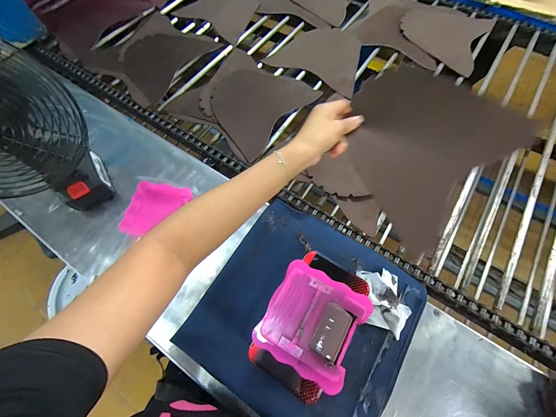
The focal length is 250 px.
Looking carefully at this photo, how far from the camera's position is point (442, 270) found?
74.6 centimetres

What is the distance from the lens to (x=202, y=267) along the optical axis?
438 millimetres

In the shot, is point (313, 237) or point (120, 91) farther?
point (120, 91)

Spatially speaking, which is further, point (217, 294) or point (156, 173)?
point (156, 173)

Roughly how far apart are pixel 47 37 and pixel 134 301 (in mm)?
949

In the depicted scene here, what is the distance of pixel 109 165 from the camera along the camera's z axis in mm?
550

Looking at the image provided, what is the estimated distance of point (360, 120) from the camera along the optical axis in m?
0.381

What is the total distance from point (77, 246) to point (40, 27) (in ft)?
2.374

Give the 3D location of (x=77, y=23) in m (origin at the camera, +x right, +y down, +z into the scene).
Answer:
(-0.590, -0.544, 0.741)

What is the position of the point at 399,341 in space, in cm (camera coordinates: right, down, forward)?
(18.6, 20.2, 38.5)

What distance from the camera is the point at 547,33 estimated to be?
690 mm

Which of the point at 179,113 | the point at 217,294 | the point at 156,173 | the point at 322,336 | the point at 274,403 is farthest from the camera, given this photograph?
the point at 179,113

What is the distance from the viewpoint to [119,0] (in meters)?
0.854

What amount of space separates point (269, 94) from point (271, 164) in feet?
1.257

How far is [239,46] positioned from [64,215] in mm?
602

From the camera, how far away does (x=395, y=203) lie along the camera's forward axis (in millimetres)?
520

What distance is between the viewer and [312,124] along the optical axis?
34.1 centimetres

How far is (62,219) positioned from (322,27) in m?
0.799

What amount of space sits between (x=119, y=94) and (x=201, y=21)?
1.119 ft

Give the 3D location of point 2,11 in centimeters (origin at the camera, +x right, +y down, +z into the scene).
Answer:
(-73.5, -52.4, 67.2)

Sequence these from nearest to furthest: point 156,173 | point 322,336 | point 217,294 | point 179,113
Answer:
point 322,336 < point 217,294 < point 156,173 < point 179,113

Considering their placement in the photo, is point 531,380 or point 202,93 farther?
point 202,93

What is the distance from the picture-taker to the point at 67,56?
70.4cm
